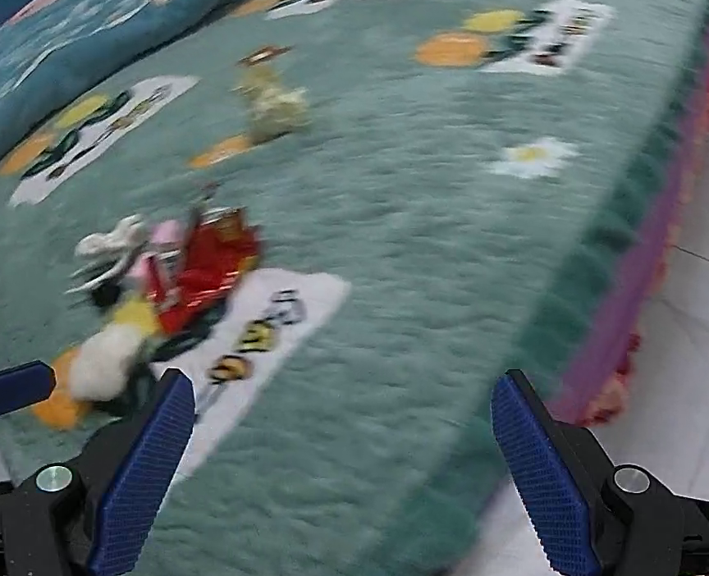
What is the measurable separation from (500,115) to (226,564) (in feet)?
1.383

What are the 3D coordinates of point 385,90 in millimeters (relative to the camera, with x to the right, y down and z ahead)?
(34, -213, 520)

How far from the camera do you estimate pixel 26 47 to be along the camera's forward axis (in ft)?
3.251

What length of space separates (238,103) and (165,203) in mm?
198

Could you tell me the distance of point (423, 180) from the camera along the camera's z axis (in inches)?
16.04

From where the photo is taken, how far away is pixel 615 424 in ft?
2.381

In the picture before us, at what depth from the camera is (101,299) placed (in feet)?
1.363

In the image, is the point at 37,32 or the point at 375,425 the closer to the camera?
the point at 375,425

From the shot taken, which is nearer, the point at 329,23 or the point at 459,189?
the point at 459,189

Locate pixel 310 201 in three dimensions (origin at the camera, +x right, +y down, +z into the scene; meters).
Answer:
(-0.038, -0.075, 0.436)

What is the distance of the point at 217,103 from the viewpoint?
629mm

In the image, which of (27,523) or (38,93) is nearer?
(27,523)

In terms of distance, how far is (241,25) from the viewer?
859 mm

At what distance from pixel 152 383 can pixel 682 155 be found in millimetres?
526

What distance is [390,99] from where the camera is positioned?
1.649 feet

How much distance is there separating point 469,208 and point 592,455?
11.71 inches

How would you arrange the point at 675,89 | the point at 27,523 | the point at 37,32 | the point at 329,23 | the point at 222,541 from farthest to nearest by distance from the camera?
the point at 37,32, the point at 329,23, the point at 675,89, the point at 222,541, the point at 27,523

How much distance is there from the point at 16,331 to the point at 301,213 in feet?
1.057

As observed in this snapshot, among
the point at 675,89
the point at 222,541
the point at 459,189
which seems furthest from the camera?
the point at 675,89

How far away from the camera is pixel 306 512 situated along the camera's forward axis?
0.809ft

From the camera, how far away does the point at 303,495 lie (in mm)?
254

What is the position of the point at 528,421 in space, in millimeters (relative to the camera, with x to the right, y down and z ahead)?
(36, 28, 98)

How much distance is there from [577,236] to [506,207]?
0.059 m
